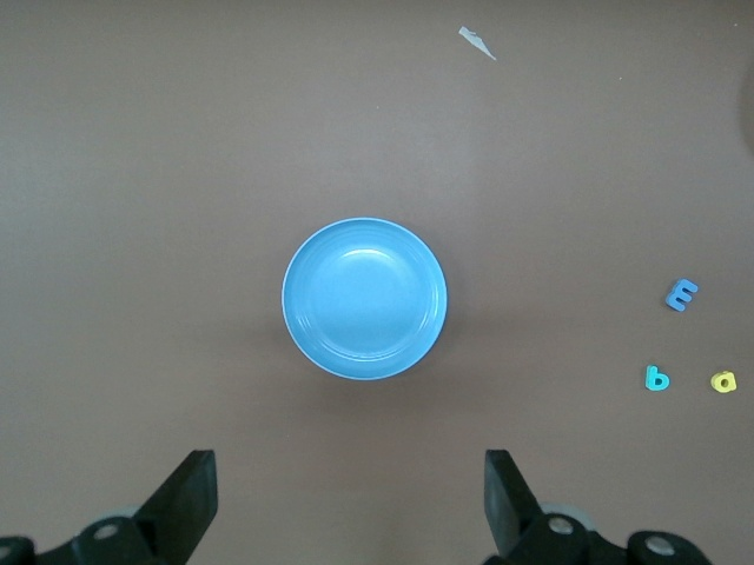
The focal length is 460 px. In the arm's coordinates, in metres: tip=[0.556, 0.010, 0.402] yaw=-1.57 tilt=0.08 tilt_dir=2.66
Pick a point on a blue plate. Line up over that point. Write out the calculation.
Blue plate: at (365, 293)
Going straight down, the gripper lands at: (384, 285)
Gap right in the picture ≈ -0.024 m
Gap up in the picture ≈ -0.010 m
Picture right, in the arm's axes = (cos(yaw), sin(yaw)) = (cos(-1.57), sin(-1.57)) = (0.001, -1.000)
Picture up, in the arm's axes = (-sin(yaw), cos(yaw)) = (1.000, 0.001)
Move = gap right × picture right + gap up × picture up = -0.024 × (0.001, -1.000) + (-0.010) × (1.000, 0.001) = (-0.010, 0.024) m
Target = tip + move = (0.556, 0.010) + (-0.010, 0.024) = (0.546, 0.034) m
Length of the move = √((-0.010)² + 0.024²) = 0.026 m
Lined up already (within 0.02 m)? 0.026 ≥ 0.02, so no
